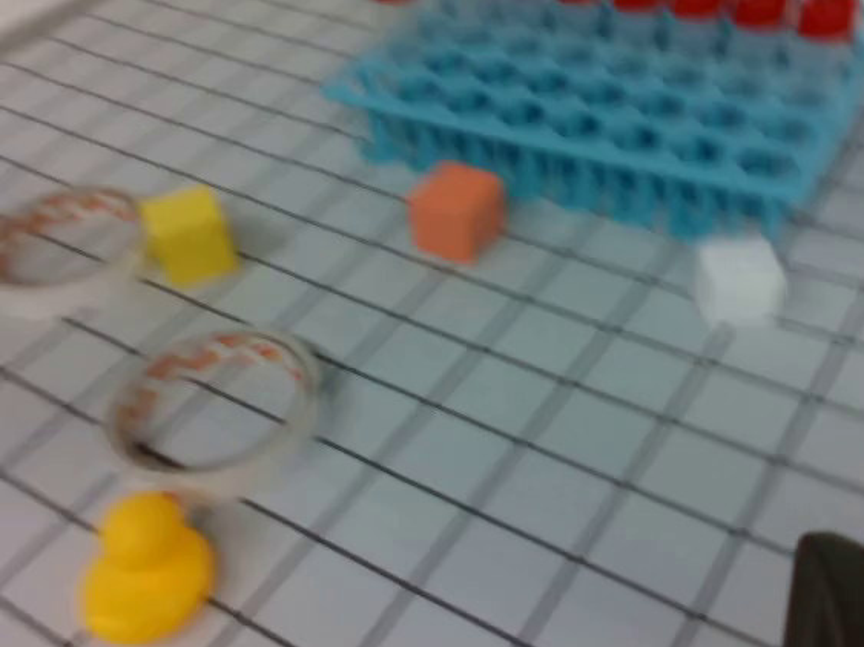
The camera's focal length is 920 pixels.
> Report the depth value at the rack.
a. 88.4cm
b. 47.4cm
c. 25.4cm
d. 165.0cm
b. 47.4cm
> Report the depth value at the yellow duck.
a. 15.4cm
b. 33.4cm
b. 33.4cm
> gripper aperture needed for the yellow duck?
a. 2.0cm
b. 1.4cm
c. 2.9cm
d. 4.3cm
d. 4.3cm
